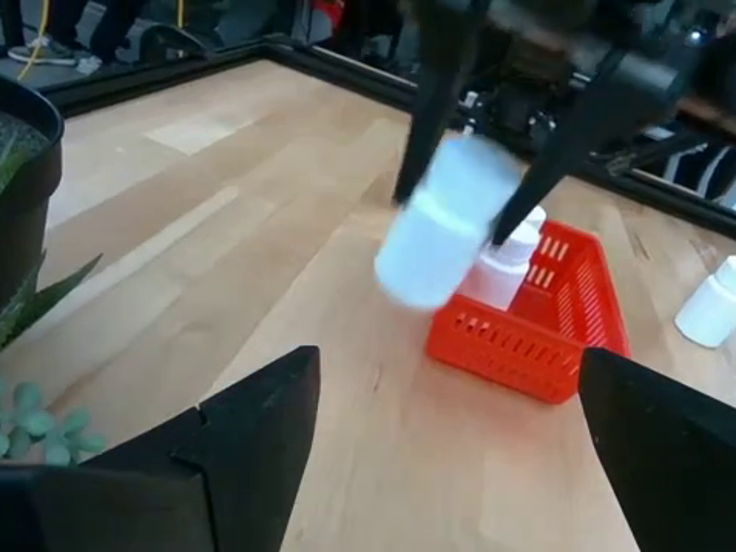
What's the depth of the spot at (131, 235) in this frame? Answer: Approx. 32.9 cm.
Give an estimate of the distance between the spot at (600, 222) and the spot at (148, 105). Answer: Approx. 51.0 cm.
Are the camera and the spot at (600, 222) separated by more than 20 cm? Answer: Yep.
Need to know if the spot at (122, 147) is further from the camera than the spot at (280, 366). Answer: Yep.
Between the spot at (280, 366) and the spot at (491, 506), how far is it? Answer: Approx. 18.9 cm.
